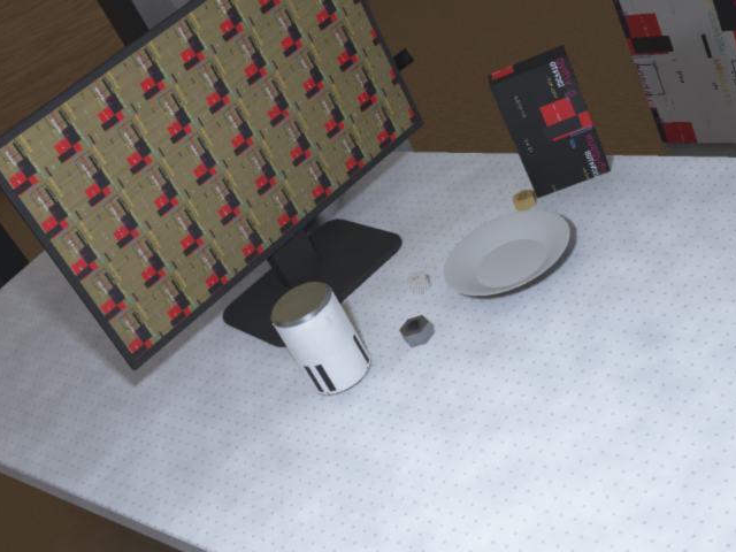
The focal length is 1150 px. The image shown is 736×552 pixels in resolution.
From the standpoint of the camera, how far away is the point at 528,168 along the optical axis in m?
1.402

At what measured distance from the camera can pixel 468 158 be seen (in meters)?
1.586

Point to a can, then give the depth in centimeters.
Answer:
(321, 338), 124.0 centimeters

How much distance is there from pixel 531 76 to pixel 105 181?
502mm

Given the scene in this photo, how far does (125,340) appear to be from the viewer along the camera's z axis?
1354 mm

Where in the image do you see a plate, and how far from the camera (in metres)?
(506, 252), 1.354 metres

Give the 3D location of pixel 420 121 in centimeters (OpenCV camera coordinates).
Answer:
(7.1, -20.9, 155.3)

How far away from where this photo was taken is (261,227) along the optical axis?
56.48 inches

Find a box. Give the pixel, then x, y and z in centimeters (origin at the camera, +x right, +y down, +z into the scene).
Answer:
(549,121), at (21.5, -18.4, 136.6)

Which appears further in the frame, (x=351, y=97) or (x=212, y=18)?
(x=351, y=97)

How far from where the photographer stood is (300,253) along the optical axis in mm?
1490

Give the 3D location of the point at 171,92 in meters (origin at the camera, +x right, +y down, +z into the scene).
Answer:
(-0.225, -0.211, 1.328)

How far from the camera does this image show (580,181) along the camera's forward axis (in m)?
1.410

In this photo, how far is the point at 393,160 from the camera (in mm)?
1679

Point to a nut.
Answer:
(524, 200)

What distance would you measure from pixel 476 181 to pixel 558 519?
62.7cm

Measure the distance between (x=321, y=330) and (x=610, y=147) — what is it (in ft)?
5.892

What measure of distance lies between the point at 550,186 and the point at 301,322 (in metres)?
0.385

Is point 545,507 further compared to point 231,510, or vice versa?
point 231,510

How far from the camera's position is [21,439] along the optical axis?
1.508 m
